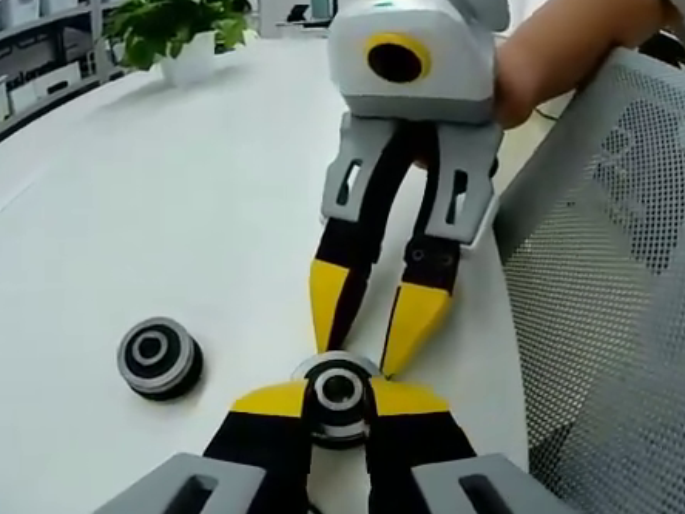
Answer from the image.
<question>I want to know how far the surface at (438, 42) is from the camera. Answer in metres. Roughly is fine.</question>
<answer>around 0.10 m</answer>
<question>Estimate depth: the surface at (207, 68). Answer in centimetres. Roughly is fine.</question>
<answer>around 67 cm</answer>
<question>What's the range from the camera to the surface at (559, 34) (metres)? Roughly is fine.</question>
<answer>around 0.16 m</answer>
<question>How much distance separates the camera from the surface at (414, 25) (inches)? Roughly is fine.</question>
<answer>around 4 in</answer>
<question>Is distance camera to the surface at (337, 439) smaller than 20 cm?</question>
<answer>yes</answer>
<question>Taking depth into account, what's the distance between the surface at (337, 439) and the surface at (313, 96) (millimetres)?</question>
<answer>around 534 mm</answer>
